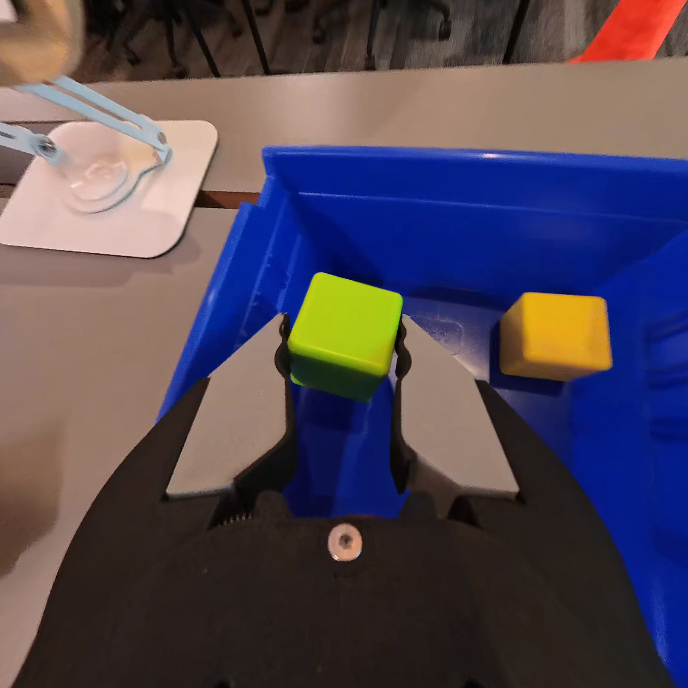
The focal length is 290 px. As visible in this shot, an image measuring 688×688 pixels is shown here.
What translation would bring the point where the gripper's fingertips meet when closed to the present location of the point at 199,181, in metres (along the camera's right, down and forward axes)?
(-0.142, -0.146, 0.132)

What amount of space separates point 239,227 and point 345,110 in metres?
0.240

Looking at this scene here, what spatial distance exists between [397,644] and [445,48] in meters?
1.999

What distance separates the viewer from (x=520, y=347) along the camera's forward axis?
16.3cm

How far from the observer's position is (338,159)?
0.142 m

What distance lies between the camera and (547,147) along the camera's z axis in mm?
243

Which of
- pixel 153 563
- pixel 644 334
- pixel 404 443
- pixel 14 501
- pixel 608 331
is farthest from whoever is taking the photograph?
pixel 14 501

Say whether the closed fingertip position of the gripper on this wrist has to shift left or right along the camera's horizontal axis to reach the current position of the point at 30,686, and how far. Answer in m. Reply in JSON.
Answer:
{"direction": "left", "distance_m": 0.042}

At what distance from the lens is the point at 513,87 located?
0.872 ft

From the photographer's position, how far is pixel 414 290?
0.221m

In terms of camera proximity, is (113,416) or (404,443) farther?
(113,416)

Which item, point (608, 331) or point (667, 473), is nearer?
point (667, 473)

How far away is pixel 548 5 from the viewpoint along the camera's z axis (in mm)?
1339

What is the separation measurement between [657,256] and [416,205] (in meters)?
0.123

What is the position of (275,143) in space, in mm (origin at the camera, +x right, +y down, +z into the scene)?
(-69, -202, 290)

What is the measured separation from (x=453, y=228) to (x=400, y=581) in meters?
0.167

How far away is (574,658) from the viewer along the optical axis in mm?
38

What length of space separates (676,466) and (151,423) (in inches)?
12.01

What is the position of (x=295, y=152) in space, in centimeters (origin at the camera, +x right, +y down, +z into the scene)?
(-2.4, -9.5, 14.4)

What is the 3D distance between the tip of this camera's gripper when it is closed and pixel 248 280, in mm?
52

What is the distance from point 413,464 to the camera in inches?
2.72

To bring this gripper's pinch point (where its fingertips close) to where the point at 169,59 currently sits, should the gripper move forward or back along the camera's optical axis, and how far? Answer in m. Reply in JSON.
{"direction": "forward", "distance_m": 1.452}

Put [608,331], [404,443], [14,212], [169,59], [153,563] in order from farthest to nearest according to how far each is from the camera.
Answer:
[169,59]
[14,212]
[608,331]
[404,443]
[153,563]

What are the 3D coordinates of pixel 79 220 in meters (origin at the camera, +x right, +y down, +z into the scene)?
(-0.270, -0.126, 0.294)

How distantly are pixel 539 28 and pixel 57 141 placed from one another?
6.431 feet

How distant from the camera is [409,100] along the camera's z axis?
28.0 centimetres
